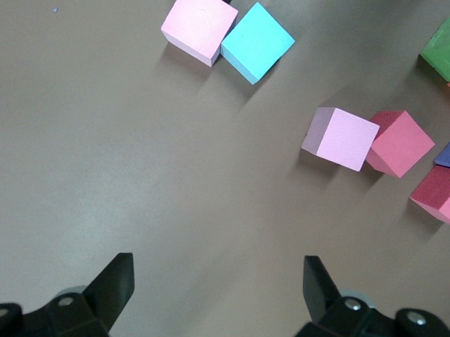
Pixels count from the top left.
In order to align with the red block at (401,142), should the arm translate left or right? Right, I think.
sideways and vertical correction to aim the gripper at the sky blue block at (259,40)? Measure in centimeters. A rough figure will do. Shift it 3 cm right and 18 cm up.
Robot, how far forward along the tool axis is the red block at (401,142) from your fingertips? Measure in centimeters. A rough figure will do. About 19 cm.
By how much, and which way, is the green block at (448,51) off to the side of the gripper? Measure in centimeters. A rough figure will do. 26 cm right.
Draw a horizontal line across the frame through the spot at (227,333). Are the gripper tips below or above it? The gripper tips appear above the spot at (227,333) in the frame.
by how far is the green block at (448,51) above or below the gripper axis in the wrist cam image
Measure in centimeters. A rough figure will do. About 18 cm up.
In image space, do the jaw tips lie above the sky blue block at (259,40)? No.
